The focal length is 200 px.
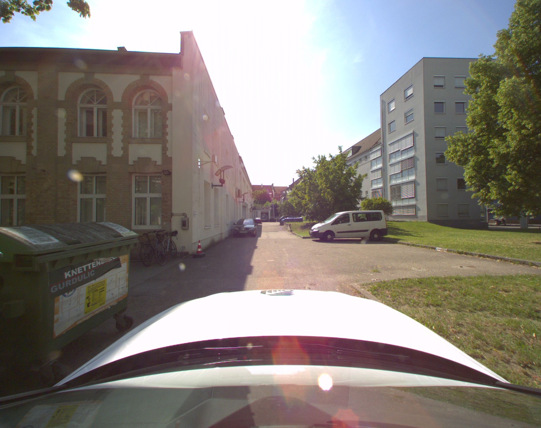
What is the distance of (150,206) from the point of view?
27.2 feet

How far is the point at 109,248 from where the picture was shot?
2421 millimetres

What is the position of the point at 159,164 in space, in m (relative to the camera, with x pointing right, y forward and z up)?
(-4.57, 8.08, 1.89)

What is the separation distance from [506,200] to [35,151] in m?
21.2

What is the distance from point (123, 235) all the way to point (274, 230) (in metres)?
21.3

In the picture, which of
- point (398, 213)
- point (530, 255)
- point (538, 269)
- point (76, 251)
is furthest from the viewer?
point (398, 213)

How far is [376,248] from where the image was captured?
943 cm

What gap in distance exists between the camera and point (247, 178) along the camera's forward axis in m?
35.5

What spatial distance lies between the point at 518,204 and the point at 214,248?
15.0m

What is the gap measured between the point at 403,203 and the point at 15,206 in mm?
34428

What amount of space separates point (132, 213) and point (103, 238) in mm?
6982

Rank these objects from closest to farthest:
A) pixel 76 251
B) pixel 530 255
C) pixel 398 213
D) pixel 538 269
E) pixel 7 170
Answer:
pixel 76 251 < pixel 538 269 < pixel 530 255 < pixel 7 170 < pixel 398 213

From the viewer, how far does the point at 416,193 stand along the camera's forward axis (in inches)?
1002

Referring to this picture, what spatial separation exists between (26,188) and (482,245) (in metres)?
20.0

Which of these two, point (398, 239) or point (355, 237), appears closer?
point (398, 239)

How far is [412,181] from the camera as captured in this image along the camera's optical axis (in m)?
26.0

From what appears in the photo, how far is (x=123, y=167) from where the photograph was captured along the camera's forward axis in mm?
8001

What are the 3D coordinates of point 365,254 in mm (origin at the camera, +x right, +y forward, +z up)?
(3514, 7791, -1567)

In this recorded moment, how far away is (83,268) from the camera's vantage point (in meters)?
2.09

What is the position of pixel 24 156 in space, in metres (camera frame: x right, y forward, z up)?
(-9.69, 7.84, 2.15)

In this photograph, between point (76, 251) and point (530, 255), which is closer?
point (76, 251)

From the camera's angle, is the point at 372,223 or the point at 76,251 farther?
the point at 372,223

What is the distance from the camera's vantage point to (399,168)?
92.4 feet
